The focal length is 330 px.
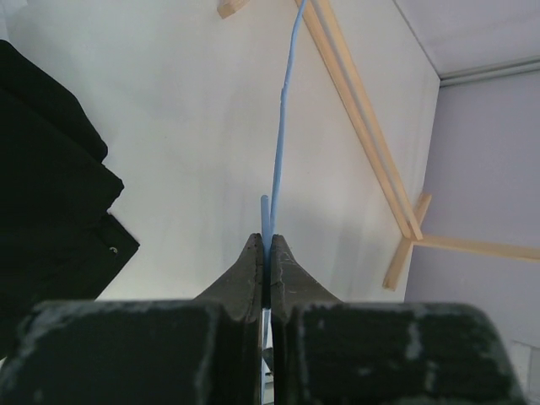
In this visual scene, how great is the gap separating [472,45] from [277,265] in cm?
89.5

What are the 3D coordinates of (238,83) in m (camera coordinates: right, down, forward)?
(-0.041, -0.142, 0.389)

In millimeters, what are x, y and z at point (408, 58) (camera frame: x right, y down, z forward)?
(300, -318, 717)

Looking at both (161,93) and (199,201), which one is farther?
(199,201)

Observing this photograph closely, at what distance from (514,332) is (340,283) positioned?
16.39 inches

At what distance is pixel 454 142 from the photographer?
850 millimetres

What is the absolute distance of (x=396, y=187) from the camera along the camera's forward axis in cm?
63.5

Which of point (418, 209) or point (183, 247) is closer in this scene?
point (183, 247)

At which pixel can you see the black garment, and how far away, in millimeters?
(42,212), 211 millimeters

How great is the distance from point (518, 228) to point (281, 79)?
635 mm

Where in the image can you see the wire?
(282, 126)

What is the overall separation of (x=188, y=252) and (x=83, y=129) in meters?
0.165

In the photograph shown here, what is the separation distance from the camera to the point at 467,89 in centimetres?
86.3

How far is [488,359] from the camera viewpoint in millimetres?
31

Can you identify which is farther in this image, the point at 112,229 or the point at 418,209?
the point at 418,209

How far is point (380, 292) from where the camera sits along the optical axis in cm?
68.2

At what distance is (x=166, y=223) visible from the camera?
1.101 ft

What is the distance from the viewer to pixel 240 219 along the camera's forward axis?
40.4 centimetres

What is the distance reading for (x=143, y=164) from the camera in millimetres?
314
